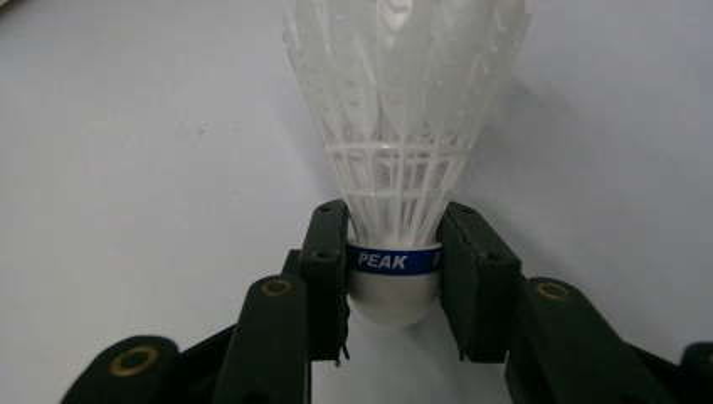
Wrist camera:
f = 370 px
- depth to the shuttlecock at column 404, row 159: 3 inches.
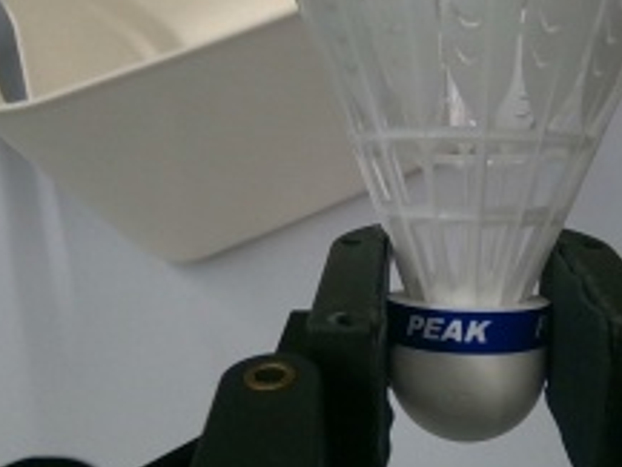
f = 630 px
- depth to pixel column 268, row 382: 3 inches.
